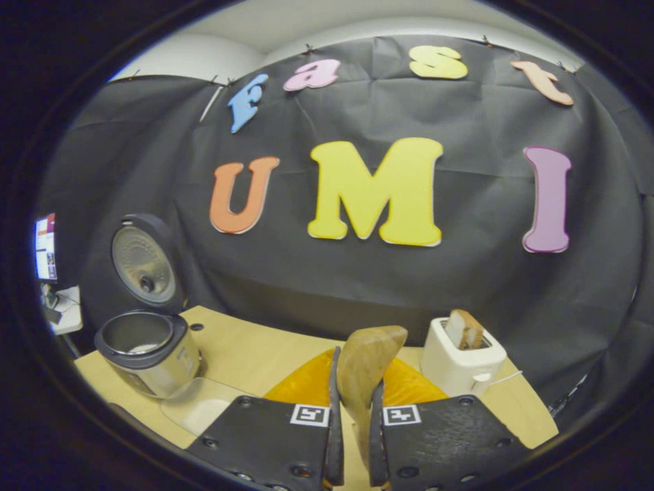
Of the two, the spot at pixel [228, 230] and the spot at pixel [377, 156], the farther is the spot at pixel [228, 230].
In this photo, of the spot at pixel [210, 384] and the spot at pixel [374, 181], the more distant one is the spot at pixel [374, 181].
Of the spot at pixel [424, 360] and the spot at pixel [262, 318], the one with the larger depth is the spot at pixel [262, 318].
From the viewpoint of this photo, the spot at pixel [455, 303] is 47.0 cm away.
